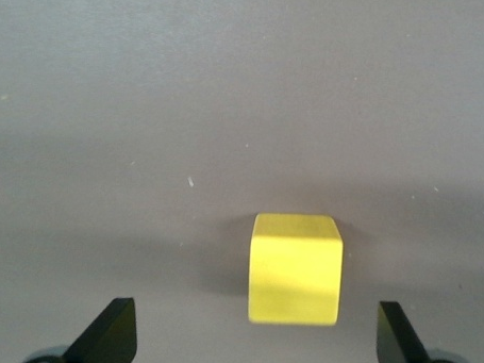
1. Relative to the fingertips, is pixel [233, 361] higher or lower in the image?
lower
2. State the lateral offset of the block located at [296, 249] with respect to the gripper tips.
16 millimeters to the right
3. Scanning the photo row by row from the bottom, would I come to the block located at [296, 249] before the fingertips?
no
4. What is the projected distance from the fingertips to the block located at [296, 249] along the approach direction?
~58 millimeters
